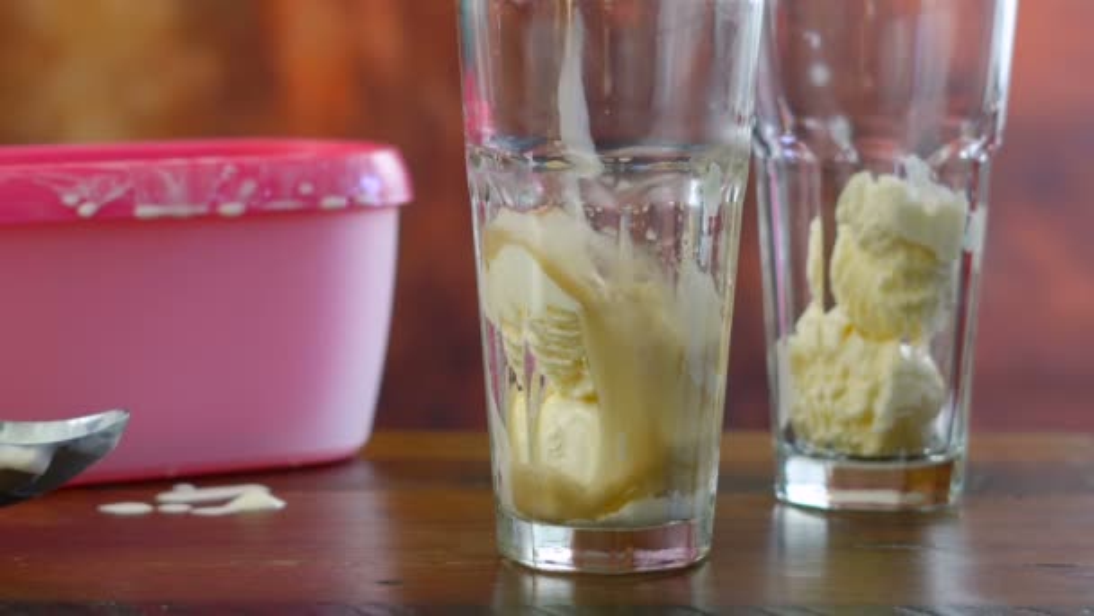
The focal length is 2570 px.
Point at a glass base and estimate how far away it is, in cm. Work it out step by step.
Position in the image: (603, 546)
Opposite edges: (499, 543), (709, 548)
Apparent size = √((709 − 499)² + (548 − 543)²) = 210 px
Physical size ≈ 5.9 cm
Depth = focal length × physical size ÷ apparent size = 2570 × 5.9 ÷ 210 = 72.2 cm
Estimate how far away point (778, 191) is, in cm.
82.9
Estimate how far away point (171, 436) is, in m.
0.892
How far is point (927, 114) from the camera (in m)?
0.809
